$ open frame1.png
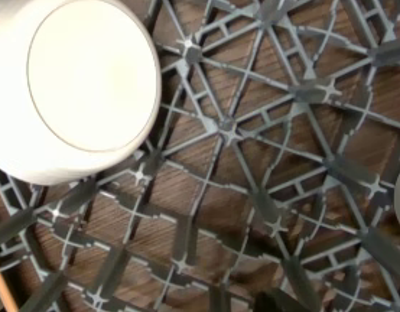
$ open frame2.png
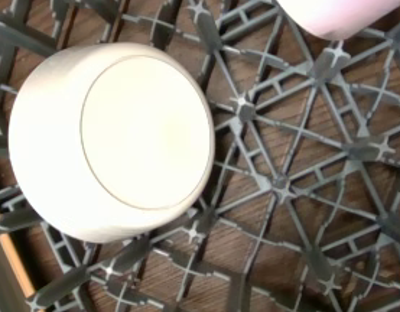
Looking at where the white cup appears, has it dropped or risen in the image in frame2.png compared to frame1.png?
Dropped
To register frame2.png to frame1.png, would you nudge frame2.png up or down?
Up
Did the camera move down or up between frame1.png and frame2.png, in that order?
Up
